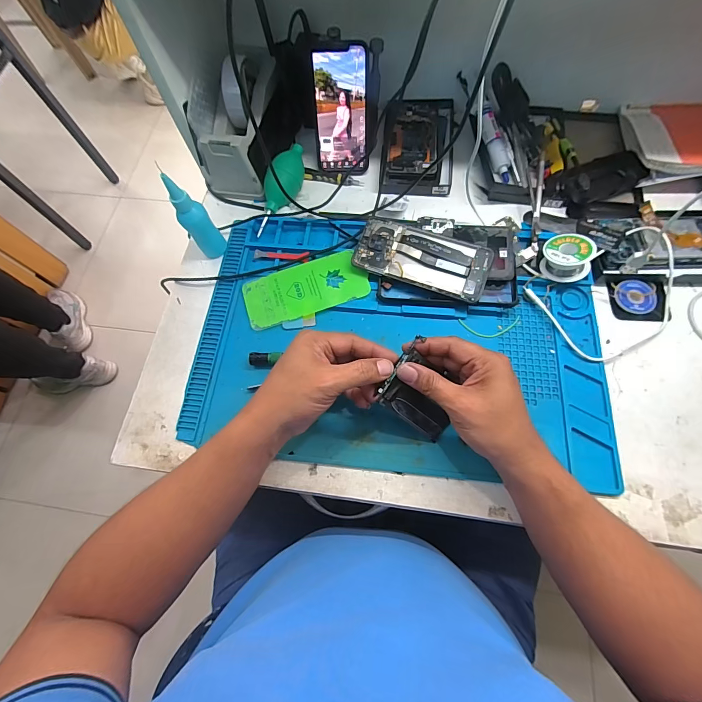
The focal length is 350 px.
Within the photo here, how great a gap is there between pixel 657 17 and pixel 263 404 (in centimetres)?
75.8

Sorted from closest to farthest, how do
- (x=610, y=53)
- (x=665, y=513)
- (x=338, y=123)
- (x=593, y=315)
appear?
(x=665, y=513)
(x=593, y=315)
(x=338, y=123)
(x=610, y=53)

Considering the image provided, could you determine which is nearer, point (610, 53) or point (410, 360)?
point (410, 360)

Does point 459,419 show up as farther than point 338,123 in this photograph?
No

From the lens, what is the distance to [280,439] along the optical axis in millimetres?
330

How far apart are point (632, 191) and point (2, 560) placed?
1.995 meters

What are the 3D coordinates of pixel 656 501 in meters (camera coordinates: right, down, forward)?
(0.311, 0.153, 0.356)

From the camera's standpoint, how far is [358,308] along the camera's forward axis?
44.1cm

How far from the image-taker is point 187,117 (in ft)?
1.408

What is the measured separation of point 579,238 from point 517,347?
150 mm

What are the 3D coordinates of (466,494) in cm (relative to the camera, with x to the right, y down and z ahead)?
(12.1, 15.0, 36.6)

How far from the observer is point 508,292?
1.440 feet

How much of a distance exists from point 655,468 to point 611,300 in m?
0.199

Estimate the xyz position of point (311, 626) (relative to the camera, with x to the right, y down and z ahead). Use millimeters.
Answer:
(-29, 208, 264)

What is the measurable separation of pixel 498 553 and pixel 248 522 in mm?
365

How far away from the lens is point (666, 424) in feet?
1.256

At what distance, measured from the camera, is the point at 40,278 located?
127.3 cm

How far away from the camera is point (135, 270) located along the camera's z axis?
4.832 ft

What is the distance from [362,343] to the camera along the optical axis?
1.150ft

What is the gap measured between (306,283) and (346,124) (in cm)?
23.4

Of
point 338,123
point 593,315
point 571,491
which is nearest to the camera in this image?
point 571,491

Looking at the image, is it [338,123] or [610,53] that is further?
[610,53]

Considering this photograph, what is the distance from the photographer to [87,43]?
141.9cm
